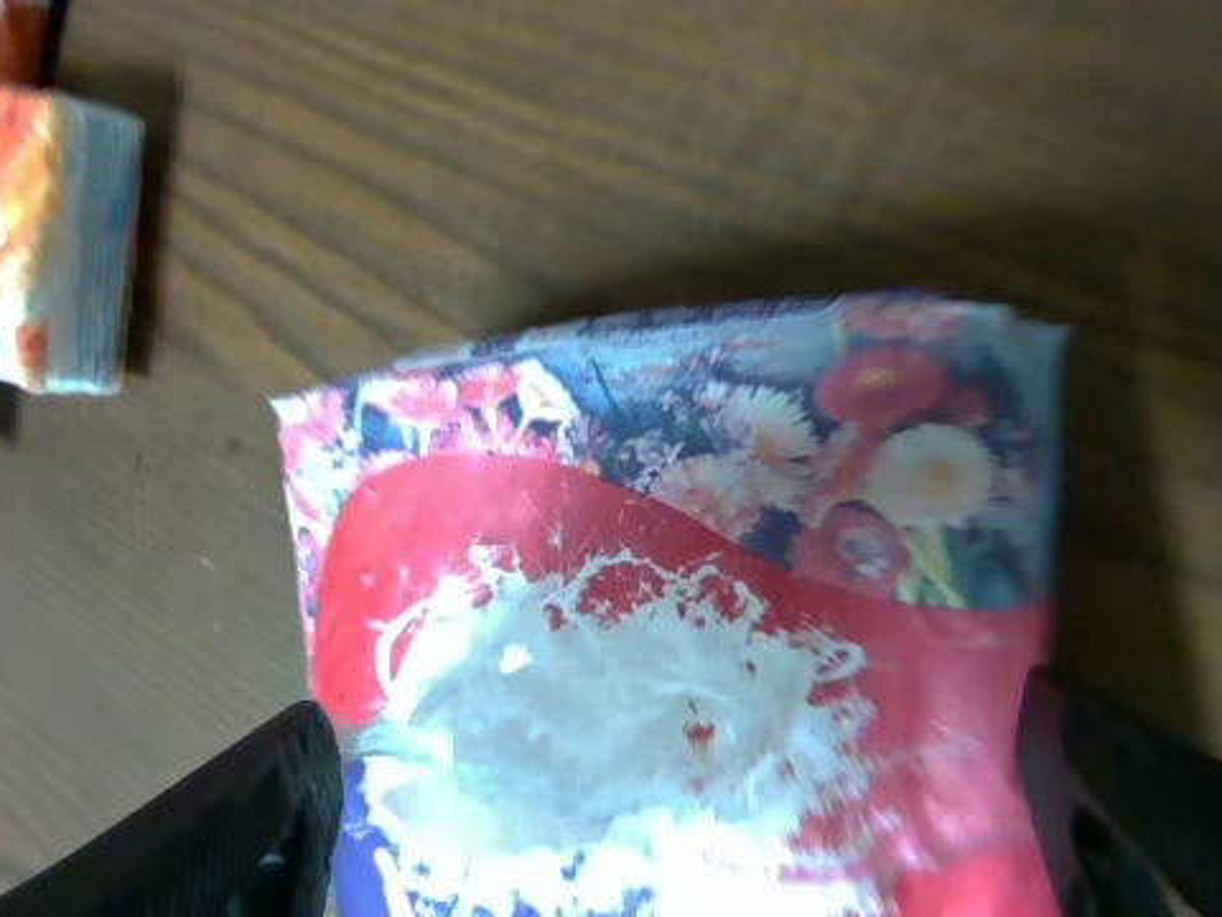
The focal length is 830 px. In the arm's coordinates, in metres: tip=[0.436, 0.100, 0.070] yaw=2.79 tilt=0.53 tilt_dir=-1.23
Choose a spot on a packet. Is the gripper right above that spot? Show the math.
Packet: at (663, 587)
Spot straight below the gripper: (686, 723)
Gap right in the picture ≈ -0.004 m
Gap up in the picture ≈ 0.017 m
Picture right, in the arm's axes = (cos(yaw), sin(yaw)) = (cos(2.79), sin(2.79)) = (-0.939, 0.344)
Picture up, in the arm's axes = (-sin(yaw), cos(yaw)) = (-0.344, -0.939)
Move = gap right × picture right + gap up × picture up = -0.004 × (-0.939, 0.344) + 0.017 × (-0.344, -0.939) = (-0.002, -0.017) m
Target = tip + move = (0.436, 0.100) + (-0.002, -0.017) = (0.434, 0.083) m
Distance to move = √((-0.002)² + (-0.017)²) = 0.017 m
Lined up (within 0.02 m)? 0.017 < 0.02, so yes
